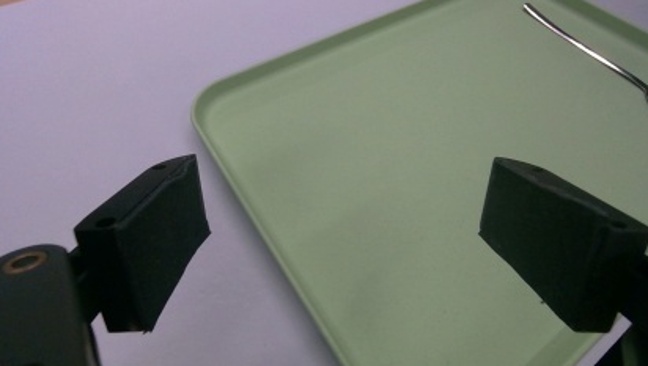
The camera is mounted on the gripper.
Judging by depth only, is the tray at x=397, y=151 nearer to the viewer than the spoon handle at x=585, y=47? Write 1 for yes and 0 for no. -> 1
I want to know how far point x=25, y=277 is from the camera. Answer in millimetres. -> Roughly 61 millimetres.
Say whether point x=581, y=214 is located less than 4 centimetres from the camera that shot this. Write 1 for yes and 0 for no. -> 0
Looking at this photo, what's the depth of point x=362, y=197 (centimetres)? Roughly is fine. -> Roughly 22 centimetres.
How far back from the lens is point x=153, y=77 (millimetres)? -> Roughly 277 millimetres.
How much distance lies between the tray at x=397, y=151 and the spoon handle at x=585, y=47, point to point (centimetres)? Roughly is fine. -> Roughly 22 centimetres.
